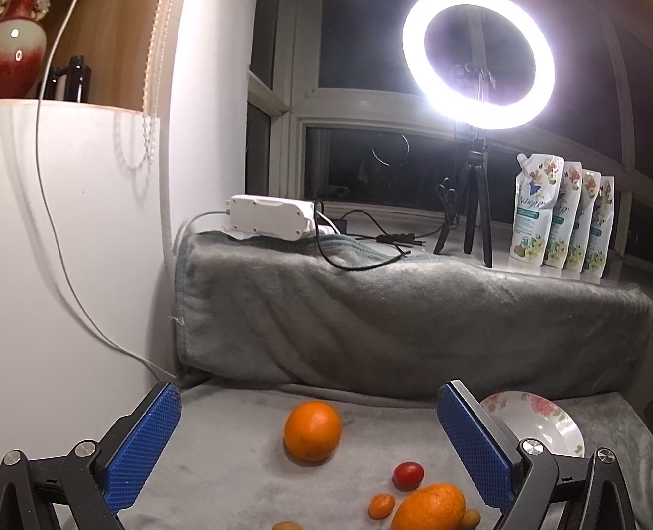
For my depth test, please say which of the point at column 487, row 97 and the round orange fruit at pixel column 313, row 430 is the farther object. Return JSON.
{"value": "point at column 487, row 97"}
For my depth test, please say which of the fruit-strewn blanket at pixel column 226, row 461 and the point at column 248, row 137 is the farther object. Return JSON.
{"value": "point at column 248, row 137"}
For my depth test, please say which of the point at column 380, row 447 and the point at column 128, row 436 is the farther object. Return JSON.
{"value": "point at column 380, row 447"}
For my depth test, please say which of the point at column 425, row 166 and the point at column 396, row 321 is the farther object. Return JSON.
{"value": "point at column 425, row 166"}
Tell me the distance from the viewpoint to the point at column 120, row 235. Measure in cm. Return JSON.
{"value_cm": 29.3}
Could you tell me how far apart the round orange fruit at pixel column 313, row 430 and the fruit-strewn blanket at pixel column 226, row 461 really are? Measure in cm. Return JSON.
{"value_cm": 10.8}
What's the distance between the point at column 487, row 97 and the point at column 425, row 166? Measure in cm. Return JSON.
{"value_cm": 70.9}
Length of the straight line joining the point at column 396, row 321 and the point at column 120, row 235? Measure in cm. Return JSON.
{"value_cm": 34.3}
